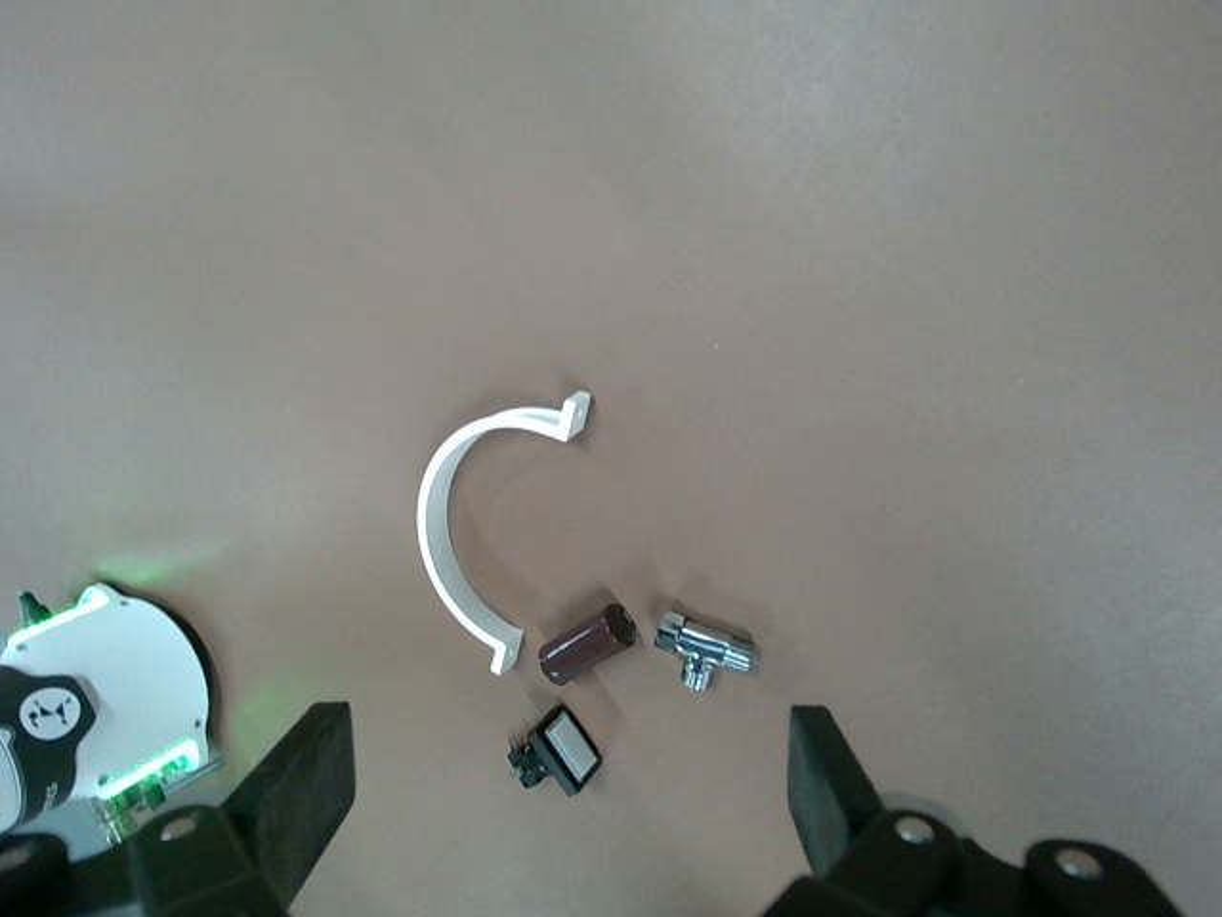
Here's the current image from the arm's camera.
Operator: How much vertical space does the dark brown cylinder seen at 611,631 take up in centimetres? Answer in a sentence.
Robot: In this pose, the height of the dark brown cylinder seen at 611,631 is 2.6 cm.
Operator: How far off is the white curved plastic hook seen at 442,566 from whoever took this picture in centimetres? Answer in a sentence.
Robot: The camera depth at the white curved plastic hook seen at 442,566 is 50.4 cm.
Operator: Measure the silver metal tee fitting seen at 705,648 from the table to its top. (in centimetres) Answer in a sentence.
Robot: The silver metal tee fitting seen at 705,648 stands 1.8 cm high.
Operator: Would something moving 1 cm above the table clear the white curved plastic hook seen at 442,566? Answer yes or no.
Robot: No.
